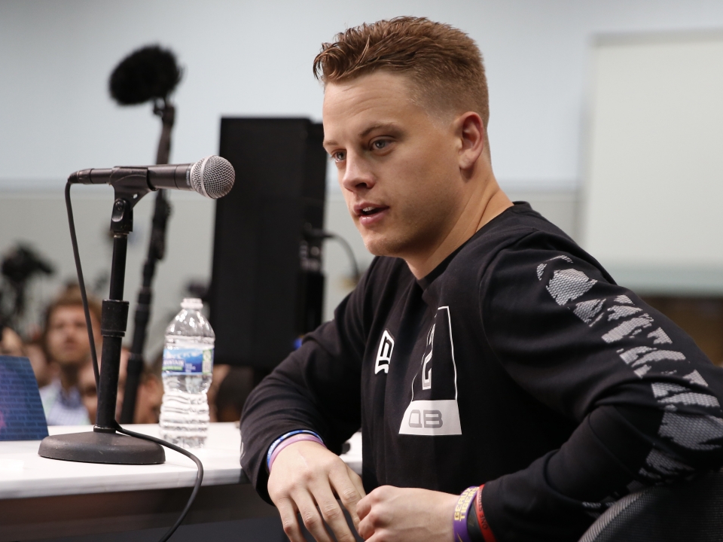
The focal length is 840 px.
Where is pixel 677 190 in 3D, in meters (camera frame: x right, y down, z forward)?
(1.41, -0.36, 3.80)

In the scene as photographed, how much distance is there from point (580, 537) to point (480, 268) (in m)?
0.29

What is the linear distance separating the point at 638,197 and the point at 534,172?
0.49m

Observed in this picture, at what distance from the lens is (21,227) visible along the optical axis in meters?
4.74

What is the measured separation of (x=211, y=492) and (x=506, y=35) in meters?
3.47

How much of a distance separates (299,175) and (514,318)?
98 cm

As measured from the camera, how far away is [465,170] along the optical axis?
1.09m

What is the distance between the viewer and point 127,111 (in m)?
4.68

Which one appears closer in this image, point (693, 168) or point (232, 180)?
point (232, 180)

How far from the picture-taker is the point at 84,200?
14.8 ft

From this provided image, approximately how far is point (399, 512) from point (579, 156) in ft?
11.1

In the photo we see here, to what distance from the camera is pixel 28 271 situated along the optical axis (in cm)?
460

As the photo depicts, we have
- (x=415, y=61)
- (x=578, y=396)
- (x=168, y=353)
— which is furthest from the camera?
(x=168, y=353)

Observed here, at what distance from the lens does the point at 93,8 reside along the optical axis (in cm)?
481

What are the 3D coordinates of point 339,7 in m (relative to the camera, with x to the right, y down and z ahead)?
(-0.12, -1.39, 4.44)

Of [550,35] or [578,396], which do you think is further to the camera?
[550,35]

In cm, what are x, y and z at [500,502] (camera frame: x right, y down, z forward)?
(13, 22, 82)

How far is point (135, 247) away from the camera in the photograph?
4.44 metres

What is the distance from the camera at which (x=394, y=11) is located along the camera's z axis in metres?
4.37

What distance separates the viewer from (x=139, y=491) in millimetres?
1001

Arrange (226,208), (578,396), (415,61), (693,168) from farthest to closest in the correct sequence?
(693,168) > (226,208) > (415,61) > (578,396)

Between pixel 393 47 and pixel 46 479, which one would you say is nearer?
pixel 46 479

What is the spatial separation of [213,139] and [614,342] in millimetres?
3952
